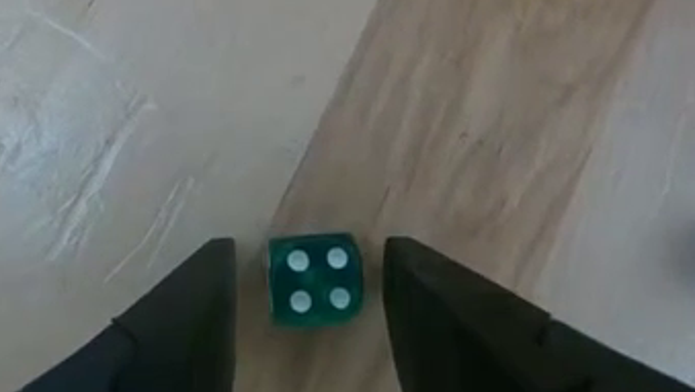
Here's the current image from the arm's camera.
[request] In three-dimensional space, how far apart are the spot at column 527, row 165 and the spot at column 281, row 101, in mm? Answer in JSON.
[reply] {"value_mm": 45}
[request] What's the depth of the spot at column 527, row 165 in this frame, in mm? Answer in JSON.
[reply] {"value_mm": 122}
[request] Work out how far the spot at column 513, row 261 is from the camera's viewpoint. [mm] Answer in JSON.
[reply] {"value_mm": 121}
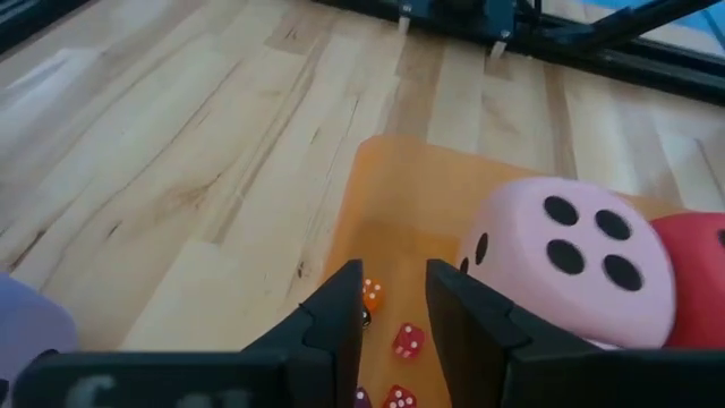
[request] In three-dimensional space, how far apart are the spot at column 479, row 28 and the spot at column 75, row 231, in mm? Answer in JSON.
[reply] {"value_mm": 399}
[request] What's the depth of the spot at column 431, row 58 in this frame, in mm? Answer in JSON.
[reply] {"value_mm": 383}
[request] Work out how far the spot at column 479, row 28 is from the camera's viewpoint. [mm] Answer in JSON.
[reply] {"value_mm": 388}
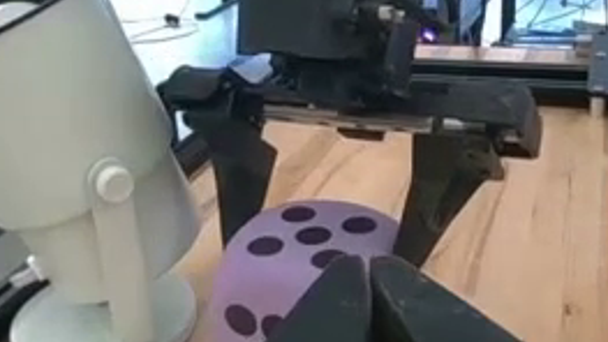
[request] In three-dimensional space, how far apart are the spot at column 176, row 213 and the spot at column 162, row 253, in mm? Answer in JSON.
[reply] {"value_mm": 22}
[request] What's the depth of the spot at column 176, row 213 in this frame, in mm? Answer in JSON.
[reply] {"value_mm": 395}
[request] Work out how far the spot at column 211, row 116 is from the camera's viewpoint. [mm] Answer in JSON.
[reply] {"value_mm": 366}
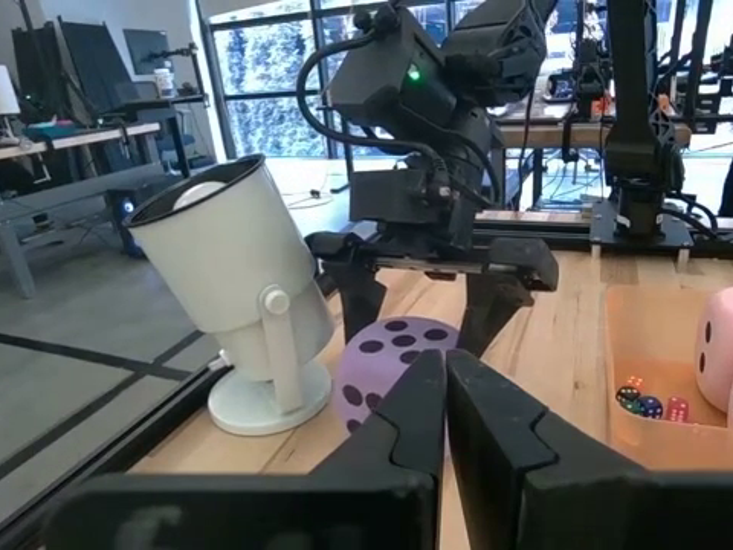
[request] In three-dimensional space, how far apart are the spot at column 351, row 274 and the spot at column 174, row 101, in mm? Answer in JSON.
[reply] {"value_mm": 3844}
[request] What's the depth of the spot at column 648, row 208 in this frame, in mm? Answer in JSON.
[reply] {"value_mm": 624}
[request] Work out how far the spot at column 452, row 263 is from the camera's viewpoint. [mm] Answer in JSON.
[reply] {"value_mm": 340}
